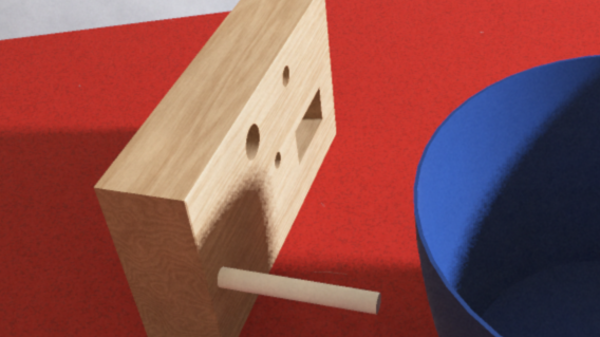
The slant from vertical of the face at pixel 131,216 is 0°.
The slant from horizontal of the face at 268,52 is 0°.
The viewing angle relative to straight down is 52°.
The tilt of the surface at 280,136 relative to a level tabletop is 90°.
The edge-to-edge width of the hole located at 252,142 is 1.5 centimetres.
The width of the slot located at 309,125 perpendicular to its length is 2.0 centimetres.
